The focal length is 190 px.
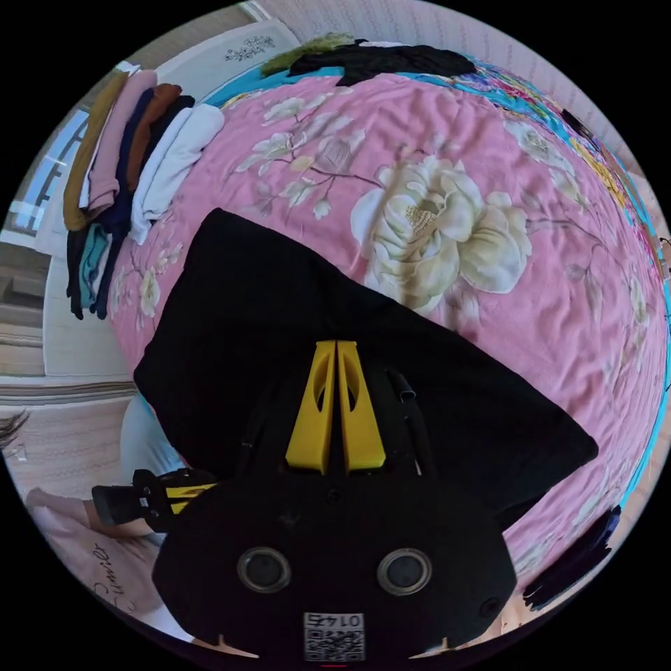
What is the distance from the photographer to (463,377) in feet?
0.372

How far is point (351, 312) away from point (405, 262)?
0.058 m

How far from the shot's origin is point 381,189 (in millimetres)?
141

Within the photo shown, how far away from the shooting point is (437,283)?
0.125m

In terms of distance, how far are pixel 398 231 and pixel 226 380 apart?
193 mm

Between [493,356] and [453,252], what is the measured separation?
0.260ft

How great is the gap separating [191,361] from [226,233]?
13.4cm

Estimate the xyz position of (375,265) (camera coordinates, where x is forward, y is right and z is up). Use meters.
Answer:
(0.142, 0.032, 0.059)

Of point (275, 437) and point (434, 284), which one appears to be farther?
point (434, 284)

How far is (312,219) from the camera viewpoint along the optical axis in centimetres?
15.8

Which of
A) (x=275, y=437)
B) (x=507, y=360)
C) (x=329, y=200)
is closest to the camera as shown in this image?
(x=275, y=437)

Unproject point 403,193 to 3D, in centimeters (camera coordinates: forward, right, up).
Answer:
(13.4, 6.0, 12.9)

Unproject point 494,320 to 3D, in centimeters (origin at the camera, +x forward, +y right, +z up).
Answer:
(10.8, 11.1, 1.5)

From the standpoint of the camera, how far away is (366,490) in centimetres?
4.5

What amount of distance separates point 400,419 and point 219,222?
23.3 cm

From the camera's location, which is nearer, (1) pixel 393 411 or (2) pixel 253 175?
(1) pixel 393 411

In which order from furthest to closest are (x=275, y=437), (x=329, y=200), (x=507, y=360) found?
(x=329, y=200) → (x=507, y=360) → (x=275, y=437)

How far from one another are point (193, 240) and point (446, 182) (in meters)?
0.264

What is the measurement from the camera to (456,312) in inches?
4.66

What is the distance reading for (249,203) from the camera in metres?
0.178

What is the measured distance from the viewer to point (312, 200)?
159 millimetres

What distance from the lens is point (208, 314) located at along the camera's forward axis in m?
0.163

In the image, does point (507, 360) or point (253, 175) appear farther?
point (253, 175)
